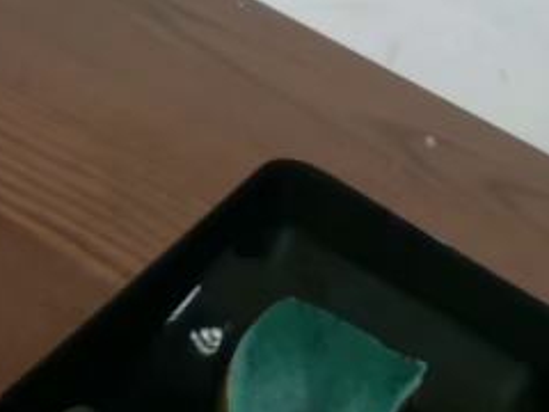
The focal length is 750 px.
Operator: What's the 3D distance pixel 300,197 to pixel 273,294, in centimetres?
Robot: 5 centimetres
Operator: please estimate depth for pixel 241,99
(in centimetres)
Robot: 49 centimetres
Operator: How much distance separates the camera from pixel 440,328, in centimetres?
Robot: 37 centimetres
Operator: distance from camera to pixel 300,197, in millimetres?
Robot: 374 millimetres
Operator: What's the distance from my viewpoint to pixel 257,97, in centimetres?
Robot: 50 centimetres
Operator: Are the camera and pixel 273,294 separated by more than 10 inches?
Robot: yes
